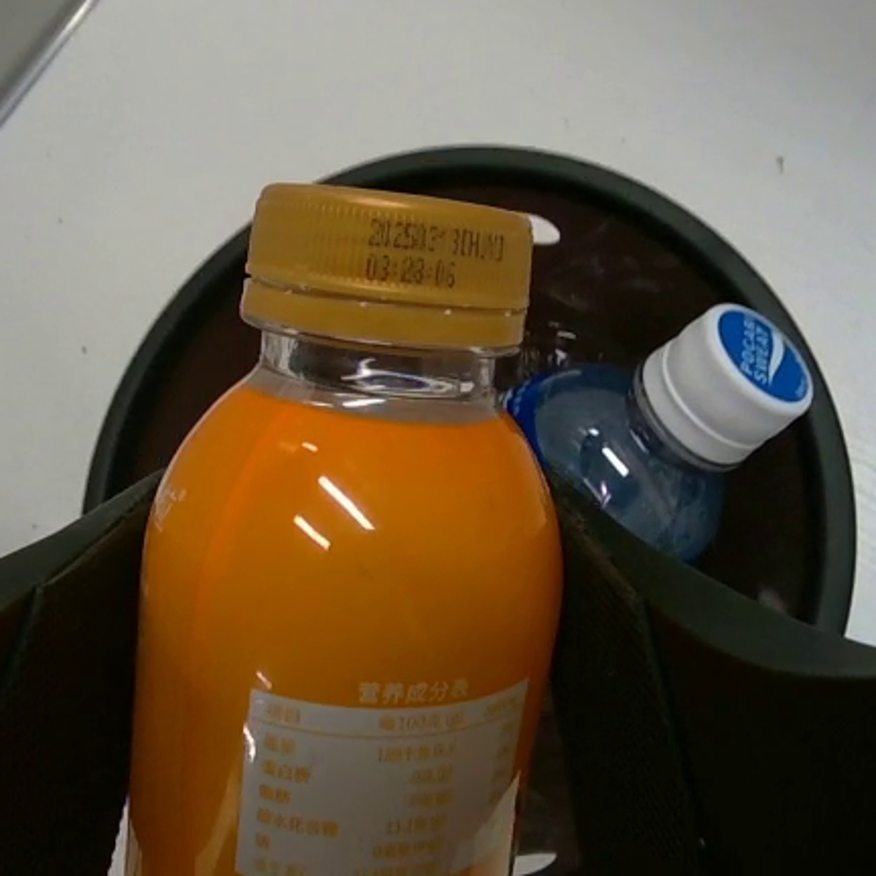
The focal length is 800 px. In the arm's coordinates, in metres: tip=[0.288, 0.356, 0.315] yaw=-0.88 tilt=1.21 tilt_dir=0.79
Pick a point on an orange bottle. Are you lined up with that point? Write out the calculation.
Orange bottle: pixel (347, 509)
Spot straight below the gripper: (356, 489)
Error right in the image ≈ 0.015 m
Error up in the image ≈ -0.013 m
Image right, in the arm's axes = (cos(yaw), sin(yaw)) = (cos(-0.88), sin(-0.88)) = (0.637, -0.771)
Image up, in the arm's axes = (-sin(yaw), cos(yaw)) = (0.771, 0.637)
Move = error right × image right + error up × image up = 0.015 × (0.637, -0.771) + (-0.013) × (0.771, 0.637) = (0.000, -0.020) m
Target = tip + move = (0.288, 0.356) + (0.000, -0.020) = (0.288, 0.336) m
Distance to move = √(0.000² + (-0.020)²) = 0.02000 m
Lined up (within 0.02 m)? 0.02000 ≥ 0.02, so no
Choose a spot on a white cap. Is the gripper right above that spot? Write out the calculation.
White cap: pixel (716, 386)
Spot straight below the gripper: (356, 489)
Error right in the image ≈ 0.070 m
Error up in the image ≈ 0.023 m
Image right, in the arm's axes = (cos(yaw), sin(yaw)) = (cos(-0.88), sin(-0.88)) = (0.637, -0.771)
Image up, in the arm's axes = (-sin(yaw), cos(yaw)) = (0.771, 0.637)
Move = error right × image right + error up × image up = 0.070 × (0.637, -0.771) + 0.023 × (0.771, 0.637) = (0.062, -0.039) m
Target = tip + move = (0.288, 0.356) + (0.062, -0.039) = (0.350, 0.317) m
Distance to move = √(0.062² + (-0.039)²) = 0.073 m
Lined up (within 0.02 m)? 0.073 ≥ 0.02, so no
